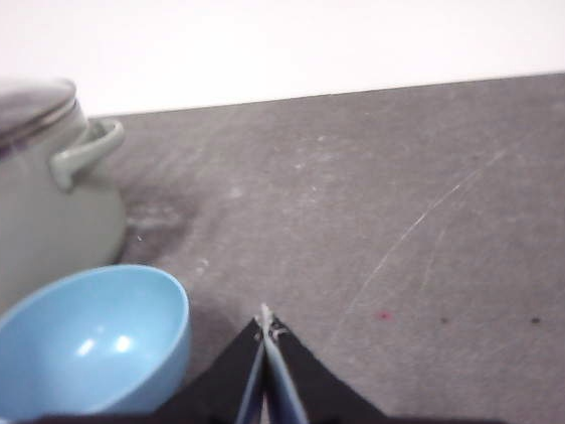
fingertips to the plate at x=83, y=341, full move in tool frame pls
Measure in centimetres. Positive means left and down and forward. (12, 10, 14)
